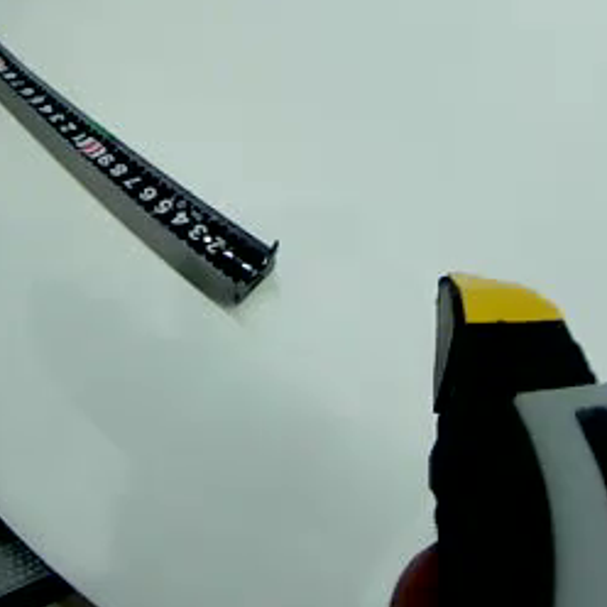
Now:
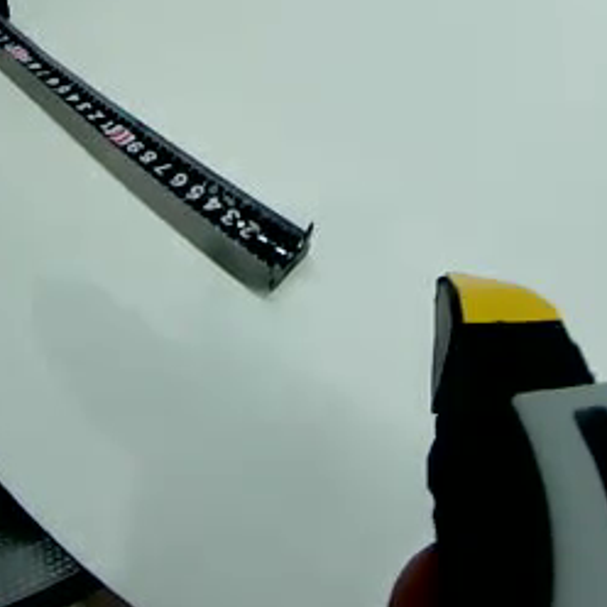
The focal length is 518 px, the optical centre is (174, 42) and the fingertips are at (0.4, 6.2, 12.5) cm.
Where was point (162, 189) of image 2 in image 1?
[132, 203]
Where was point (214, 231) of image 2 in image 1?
[181, 246]
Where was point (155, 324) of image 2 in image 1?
[124, 336]
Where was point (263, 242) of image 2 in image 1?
[229, 258]
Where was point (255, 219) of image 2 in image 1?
[222, 234]
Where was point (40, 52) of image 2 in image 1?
[15, 62]
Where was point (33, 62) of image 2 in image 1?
[8, 71]
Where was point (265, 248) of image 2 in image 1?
[231, 264]
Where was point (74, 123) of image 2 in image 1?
[47, 134]
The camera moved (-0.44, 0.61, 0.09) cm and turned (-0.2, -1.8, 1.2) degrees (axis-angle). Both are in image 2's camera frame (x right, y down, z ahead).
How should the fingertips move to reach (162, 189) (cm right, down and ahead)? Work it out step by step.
Same point in image 1: (132, 203)
Lens distortion: too large to triangulate
Depth by eye ≈ 21.7 cm
Right of the camera ≈ -0.5 cm
Down from the camera ≈ 6.4 cm
Offset = (right, down, depth) - fingertips = (-0.5, 6.4, 21.7) - (0.4, 6.2, 12.5) = (-0.9, 0.2, 9.2) cm
Between the fingers? no
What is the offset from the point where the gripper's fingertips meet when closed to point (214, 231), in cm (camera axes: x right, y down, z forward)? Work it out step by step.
Same point in image 1: (181, 246)
Lens distortion: too large to triangulate
Depth by eye ≈ 20.2 cm
Right of the camera ≈ 1.6 cm
Down from the camera ≈ 7.7 cm
Offset = (right, down, depth) - fingertips = (1.6, 7.7, 20.2) - (0.4, 6.2, 12.5) = (1.2, 1.5, 7.7) cm
Between the fingers? no
